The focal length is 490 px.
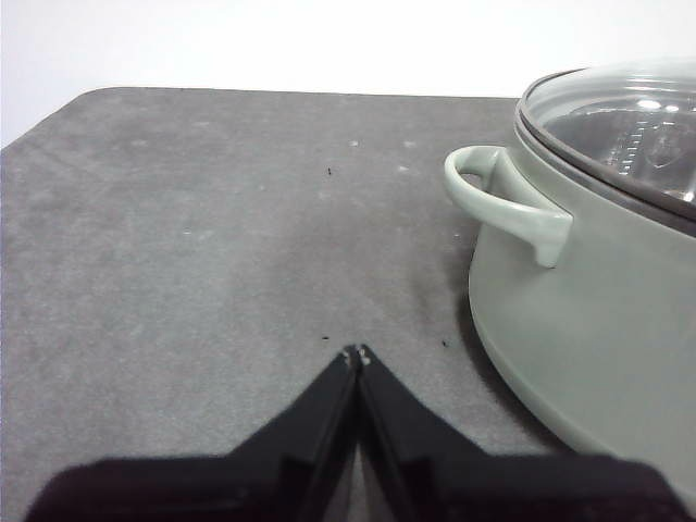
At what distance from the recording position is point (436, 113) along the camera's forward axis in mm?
665

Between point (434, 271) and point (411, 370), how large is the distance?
102 millimetres

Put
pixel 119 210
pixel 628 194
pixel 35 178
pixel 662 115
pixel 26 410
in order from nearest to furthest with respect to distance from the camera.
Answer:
pixel 628 194 → pixel 26 410 → pixel 662 115 → pixel 119 210 → pixel 35 178

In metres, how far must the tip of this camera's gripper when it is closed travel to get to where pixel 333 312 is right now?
0.191

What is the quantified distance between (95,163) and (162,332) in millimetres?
278

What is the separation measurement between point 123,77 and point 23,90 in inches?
5.80

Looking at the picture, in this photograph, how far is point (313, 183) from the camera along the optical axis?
47.9 cm

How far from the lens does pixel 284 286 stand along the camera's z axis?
344mm

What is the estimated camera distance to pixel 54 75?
699mm

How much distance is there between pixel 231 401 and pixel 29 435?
9.5 centimetres

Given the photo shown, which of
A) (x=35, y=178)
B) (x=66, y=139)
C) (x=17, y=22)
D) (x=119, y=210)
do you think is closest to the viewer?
(x=119, y=210)

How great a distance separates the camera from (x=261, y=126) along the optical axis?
1.968ft

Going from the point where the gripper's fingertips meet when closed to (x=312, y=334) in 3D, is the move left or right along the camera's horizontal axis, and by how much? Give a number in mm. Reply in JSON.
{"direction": "left", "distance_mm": 27}

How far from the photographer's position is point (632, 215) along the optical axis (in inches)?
6.83

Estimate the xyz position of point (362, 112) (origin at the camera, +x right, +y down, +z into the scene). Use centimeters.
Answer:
(0.9, -19.9, 65.7)

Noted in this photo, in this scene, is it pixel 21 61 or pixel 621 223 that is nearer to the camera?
pixel 621 223

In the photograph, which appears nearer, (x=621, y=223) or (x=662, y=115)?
(x=621, y=223)

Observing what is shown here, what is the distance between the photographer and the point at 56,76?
0.700 metres

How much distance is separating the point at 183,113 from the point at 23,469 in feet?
1.629

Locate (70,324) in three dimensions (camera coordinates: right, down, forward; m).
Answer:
(-0.175, 0.039, 0.304)

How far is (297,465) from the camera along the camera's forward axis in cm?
6.5

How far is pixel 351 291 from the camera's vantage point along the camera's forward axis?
34.1 centimetres

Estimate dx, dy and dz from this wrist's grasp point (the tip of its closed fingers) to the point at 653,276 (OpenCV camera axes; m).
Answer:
(0.103, -0.022, 0.039)

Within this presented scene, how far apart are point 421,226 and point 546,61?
459 mm

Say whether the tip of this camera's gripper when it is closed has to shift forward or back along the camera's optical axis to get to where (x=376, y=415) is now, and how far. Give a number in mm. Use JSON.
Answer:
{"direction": "back", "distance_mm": 41}

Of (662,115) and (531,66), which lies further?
(531,66)

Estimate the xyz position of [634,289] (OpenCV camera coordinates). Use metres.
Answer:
(0.100, 0.010, 0.178)
